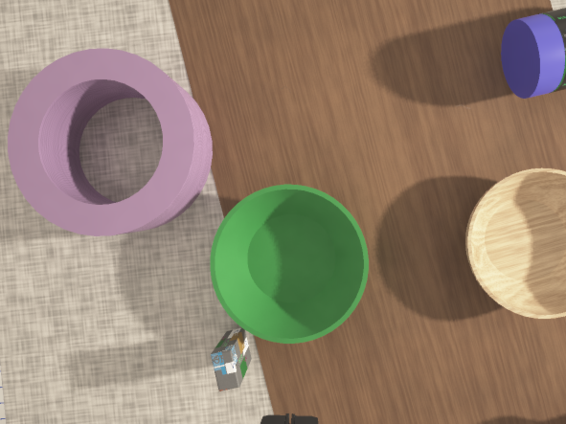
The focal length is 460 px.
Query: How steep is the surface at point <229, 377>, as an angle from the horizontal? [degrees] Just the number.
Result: 0
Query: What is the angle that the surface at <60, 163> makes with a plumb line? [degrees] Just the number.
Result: 0
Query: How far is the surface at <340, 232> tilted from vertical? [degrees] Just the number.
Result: 32
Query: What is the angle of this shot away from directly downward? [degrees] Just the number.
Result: 4
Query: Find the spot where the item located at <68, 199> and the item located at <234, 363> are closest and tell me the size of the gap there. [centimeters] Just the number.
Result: 8.6
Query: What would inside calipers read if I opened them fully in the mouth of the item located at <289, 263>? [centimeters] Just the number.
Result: 9.4
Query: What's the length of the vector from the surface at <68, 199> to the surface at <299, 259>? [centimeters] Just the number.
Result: 15.0
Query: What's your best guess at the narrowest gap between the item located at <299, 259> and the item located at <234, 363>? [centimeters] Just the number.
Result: 0.9
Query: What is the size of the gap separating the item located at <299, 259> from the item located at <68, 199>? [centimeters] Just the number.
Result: 2.9
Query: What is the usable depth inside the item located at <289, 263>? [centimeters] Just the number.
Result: 2.7
